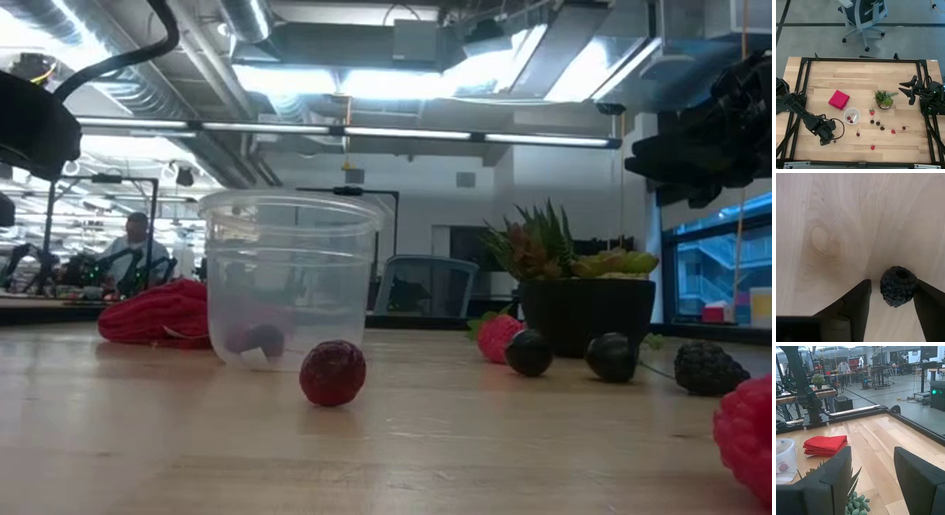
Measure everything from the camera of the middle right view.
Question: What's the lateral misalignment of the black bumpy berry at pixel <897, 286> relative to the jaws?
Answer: right 0.004 meters

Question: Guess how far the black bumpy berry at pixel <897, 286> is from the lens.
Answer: around 0.085 meters

